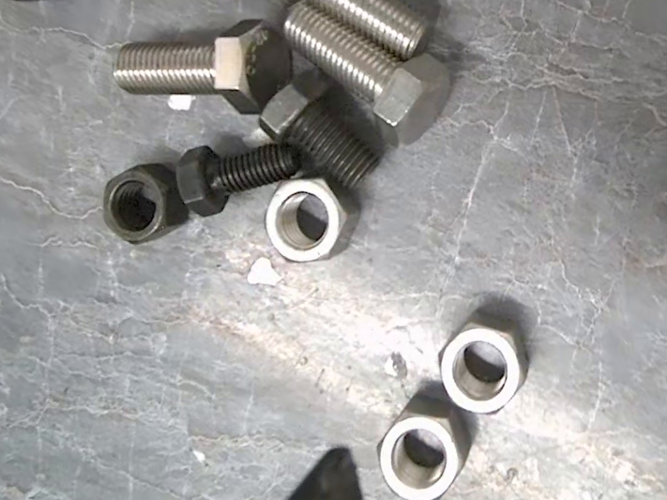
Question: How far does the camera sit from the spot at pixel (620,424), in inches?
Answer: 7.4

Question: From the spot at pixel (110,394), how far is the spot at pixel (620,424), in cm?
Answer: 16.6

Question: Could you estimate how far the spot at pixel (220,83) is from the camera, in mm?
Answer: 195

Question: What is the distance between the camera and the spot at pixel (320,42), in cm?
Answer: 19.0

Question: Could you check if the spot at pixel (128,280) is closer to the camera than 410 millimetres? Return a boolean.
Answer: True

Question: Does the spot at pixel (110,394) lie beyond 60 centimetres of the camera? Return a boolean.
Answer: False

